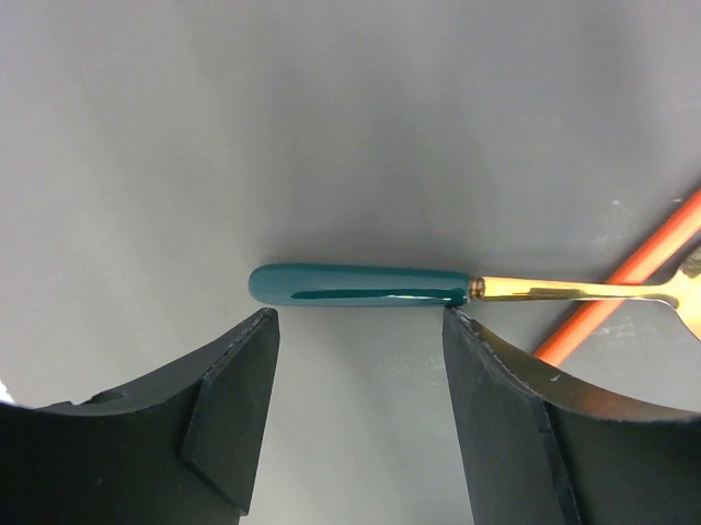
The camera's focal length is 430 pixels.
How far from the camera would you say the orange chopstick is? Report lengths in centimetres.
11.6 cm
How far do I need to slide sideways to line up with the orange chopstick? Report lengths in centimetres.
right: 8.8 cm
